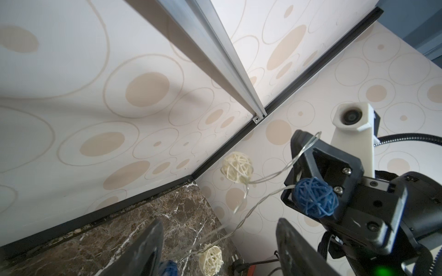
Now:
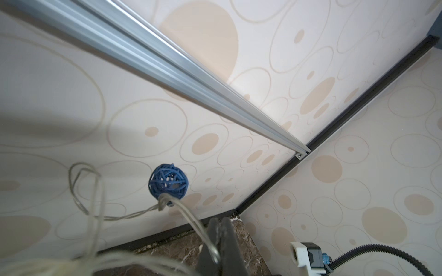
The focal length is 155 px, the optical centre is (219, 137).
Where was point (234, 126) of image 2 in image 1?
[192, 68]
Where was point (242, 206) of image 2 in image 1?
[198, 171]
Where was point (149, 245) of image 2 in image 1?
[78, 230]
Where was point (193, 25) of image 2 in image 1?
out of view
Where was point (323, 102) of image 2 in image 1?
[288, 60]
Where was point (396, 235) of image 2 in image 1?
hidden
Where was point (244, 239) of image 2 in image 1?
[200, 202]
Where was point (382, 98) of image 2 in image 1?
[331, 66]
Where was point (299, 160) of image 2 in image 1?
[255, 124]
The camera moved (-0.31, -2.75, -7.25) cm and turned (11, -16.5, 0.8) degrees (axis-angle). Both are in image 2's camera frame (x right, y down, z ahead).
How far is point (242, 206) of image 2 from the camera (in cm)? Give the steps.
Same point in image 1: (198, 171)
Lens distortion: small, but non-square pixels can throw off triangulation
Depth by eye ≈ 80.9 cm
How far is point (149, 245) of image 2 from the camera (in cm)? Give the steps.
Same point in image 1: (78, 230)
Lens distortion: small, but non-square pixels can throw off triangulation
Depth by eye ≈ 42.0 cm
